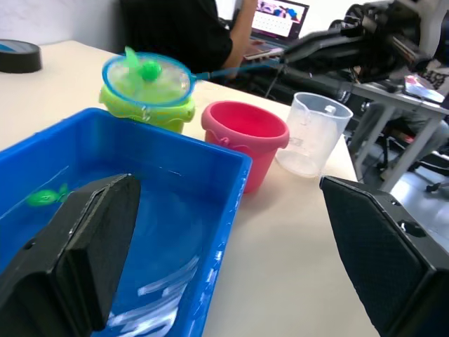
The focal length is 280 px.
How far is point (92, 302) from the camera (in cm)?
6.2
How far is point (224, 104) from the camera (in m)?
0.373
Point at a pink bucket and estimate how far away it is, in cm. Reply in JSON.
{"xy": [223, 128], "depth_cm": 30.7}
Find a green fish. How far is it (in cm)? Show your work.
Pixel: (45, 196)
Endpoints: (28, 203), (67, 192)
Span in the image = √((67 − 28)² + (203 − 192)²) = 41 px
Real span ≈ 3.8 cm
Depth = focal length × real span ÷ span in the image = 280 × 3.8 ÷ 41 = 26.0 cm
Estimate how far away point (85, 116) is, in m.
0.288
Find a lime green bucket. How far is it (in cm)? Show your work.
Pixel: (170, 119)
Endpoints: (105, 104), (193, 116)
Span in the image = √((193 − 105)² + (116 − 104)²) = 89 px
Real span ≈ 9.8 cm
Depth = focal length × real span ÷ span in the image = 280 × 9.8 ÷ 89 = 30.8 cm
